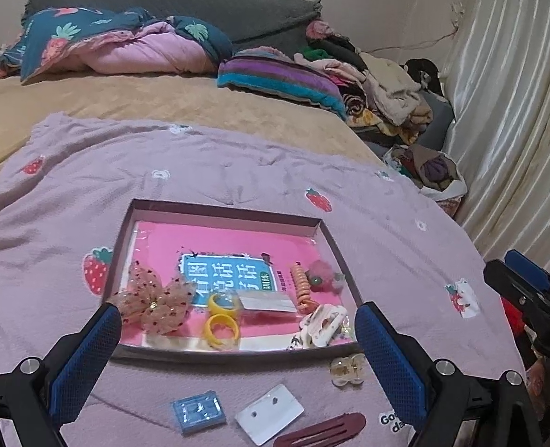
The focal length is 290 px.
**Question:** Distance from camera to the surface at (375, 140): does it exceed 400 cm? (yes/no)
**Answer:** No.

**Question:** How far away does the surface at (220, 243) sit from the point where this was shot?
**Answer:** 41 cm.

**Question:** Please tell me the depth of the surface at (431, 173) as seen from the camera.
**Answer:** 152 cm.

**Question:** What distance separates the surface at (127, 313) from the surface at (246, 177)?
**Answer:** 38 cm.

